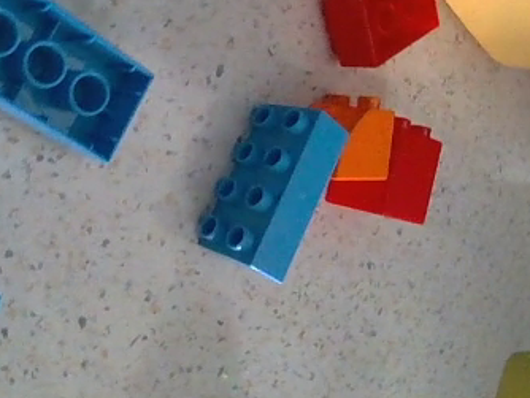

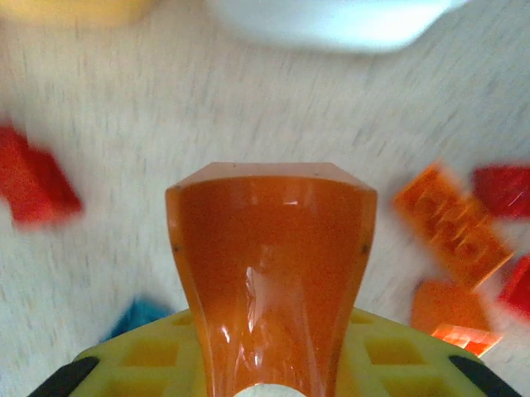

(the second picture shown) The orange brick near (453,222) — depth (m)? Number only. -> 0.172
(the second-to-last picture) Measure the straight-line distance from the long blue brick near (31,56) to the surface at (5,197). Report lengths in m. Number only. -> 0.046
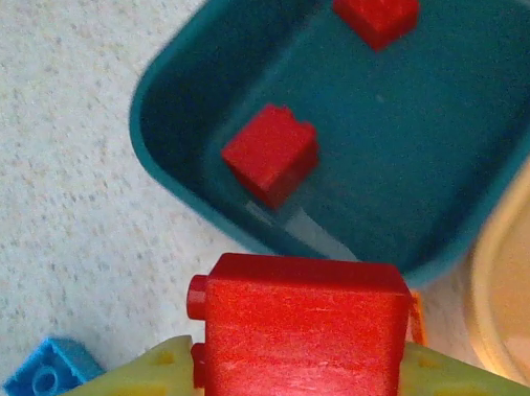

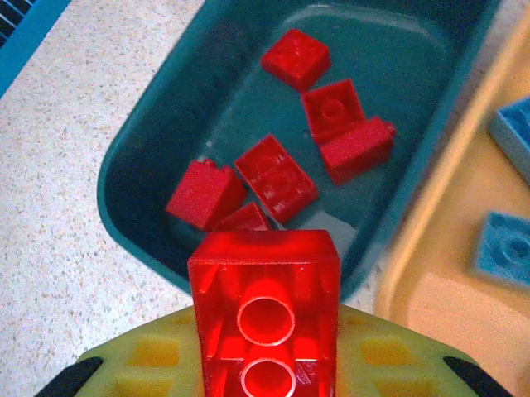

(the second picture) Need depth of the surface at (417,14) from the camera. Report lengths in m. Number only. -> 0.182
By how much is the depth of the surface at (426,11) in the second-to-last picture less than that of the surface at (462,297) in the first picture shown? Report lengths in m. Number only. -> 0.129
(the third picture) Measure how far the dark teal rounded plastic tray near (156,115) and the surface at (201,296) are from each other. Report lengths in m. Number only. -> 0.142
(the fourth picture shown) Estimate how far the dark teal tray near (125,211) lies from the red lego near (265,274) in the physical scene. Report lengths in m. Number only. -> 0.158
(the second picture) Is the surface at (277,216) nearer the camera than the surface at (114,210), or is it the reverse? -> surface at (277,216)
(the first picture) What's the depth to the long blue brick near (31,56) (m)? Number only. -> 0.169
